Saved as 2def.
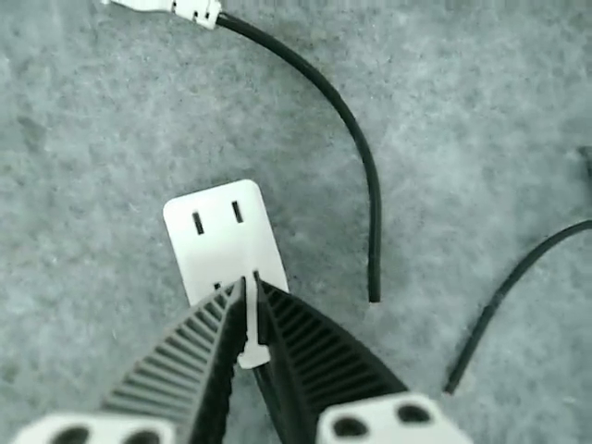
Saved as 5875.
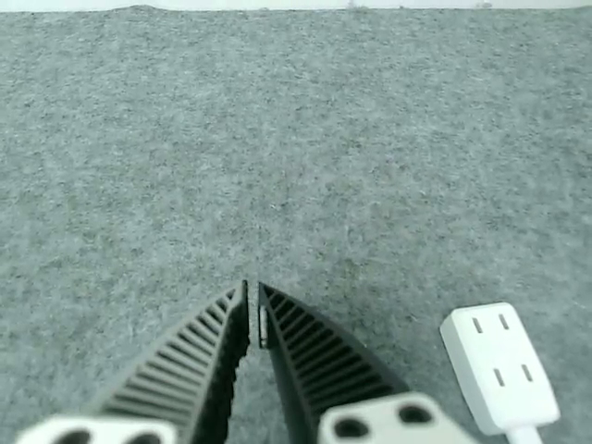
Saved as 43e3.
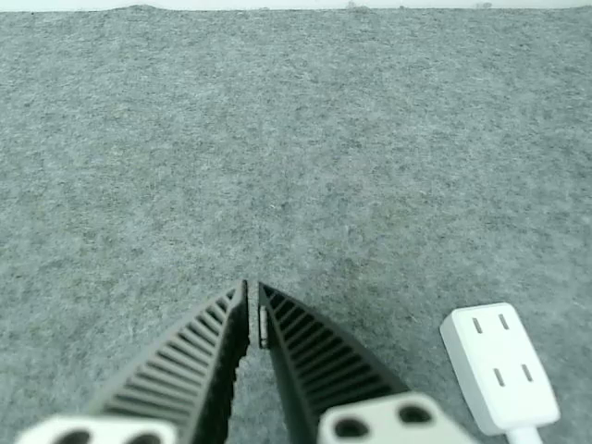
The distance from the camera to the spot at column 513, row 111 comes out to 26 centimeters.
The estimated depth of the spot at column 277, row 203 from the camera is 23 centimeters.
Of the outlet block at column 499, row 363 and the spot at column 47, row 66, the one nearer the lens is the outlet block at column 499, row 363.
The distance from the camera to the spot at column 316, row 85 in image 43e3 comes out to 27 centimeters.
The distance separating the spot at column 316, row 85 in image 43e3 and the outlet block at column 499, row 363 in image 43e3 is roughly 19 centimeters.
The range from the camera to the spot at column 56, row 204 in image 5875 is 22 centimeters.
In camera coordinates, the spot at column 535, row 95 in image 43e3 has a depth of 27 centimeters.
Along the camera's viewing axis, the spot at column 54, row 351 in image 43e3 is 19 centimeters out.
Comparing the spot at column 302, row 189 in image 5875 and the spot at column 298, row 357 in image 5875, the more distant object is the spot at column 302, row 189 in image 5875.
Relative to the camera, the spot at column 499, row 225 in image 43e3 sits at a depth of 22 centimeters.
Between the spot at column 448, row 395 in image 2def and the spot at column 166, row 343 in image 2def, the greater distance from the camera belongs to the spot at column 448, row 395 in image 2def.
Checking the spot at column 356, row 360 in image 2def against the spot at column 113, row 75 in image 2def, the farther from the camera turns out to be the spot at column 113, row 75 in image 2def.
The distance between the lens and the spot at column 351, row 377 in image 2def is 9 centimeters.
